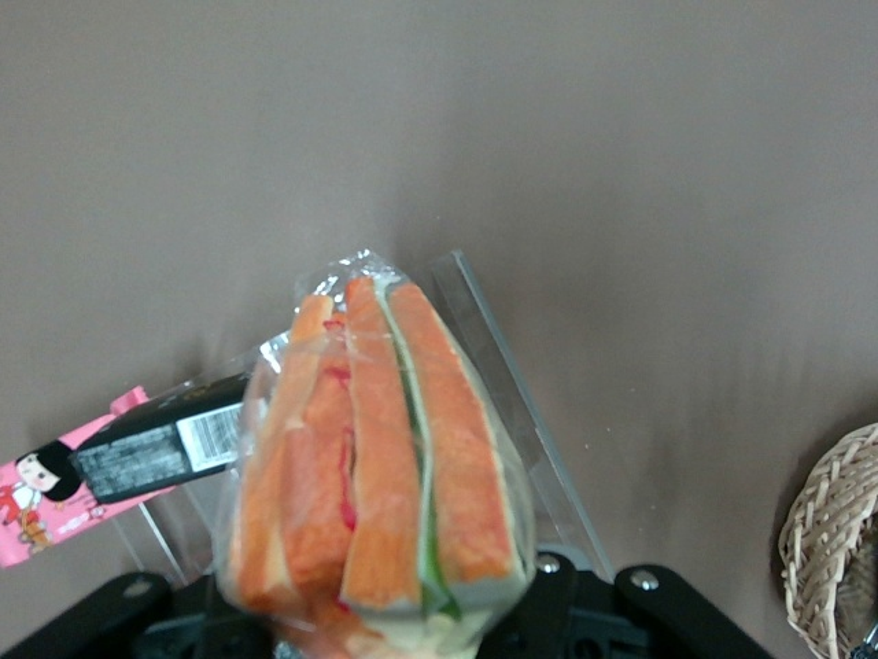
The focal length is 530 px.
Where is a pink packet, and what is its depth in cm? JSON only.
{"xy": [47, 507], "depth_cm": 26.6}
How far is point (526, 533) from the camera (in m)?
0.095
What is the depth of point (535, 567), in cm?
10.0
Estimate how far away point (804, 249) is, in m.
0.338
